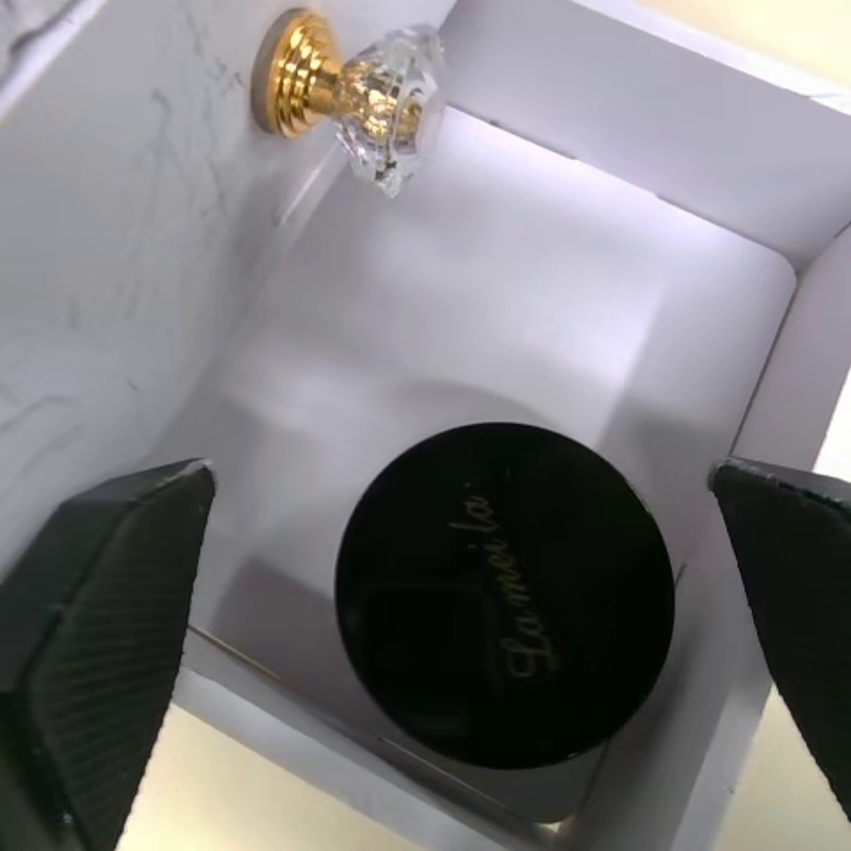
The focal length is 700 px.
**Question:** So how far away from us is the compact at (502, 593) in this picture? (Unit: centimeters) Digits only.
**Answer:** 8.5

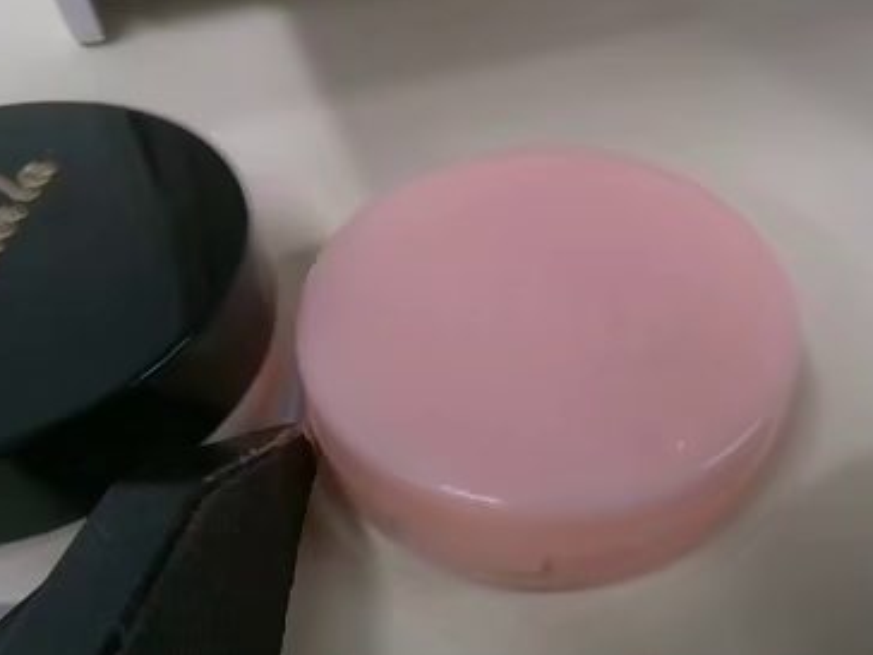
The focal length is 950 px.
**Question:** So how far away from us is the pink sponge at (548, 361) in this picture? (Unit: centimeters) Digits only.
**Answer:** 9.2

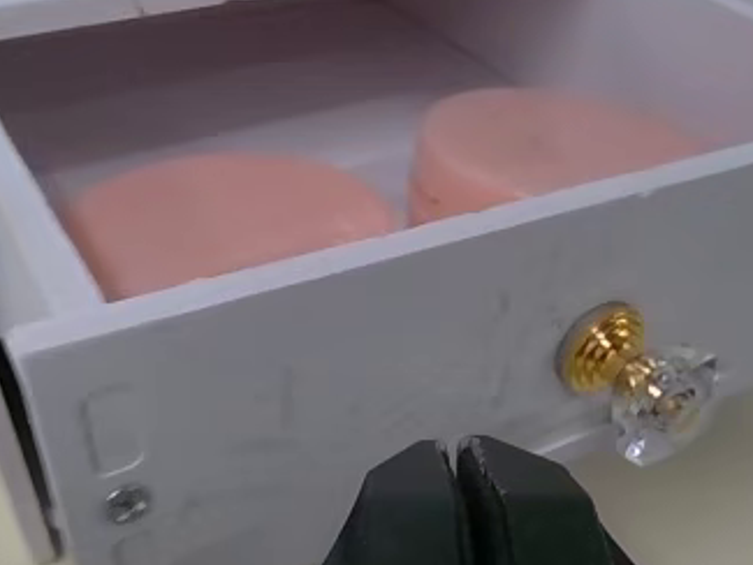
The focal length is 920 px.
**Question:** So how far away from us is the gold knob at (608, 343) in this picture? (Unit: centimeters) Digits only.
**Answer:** 12.7

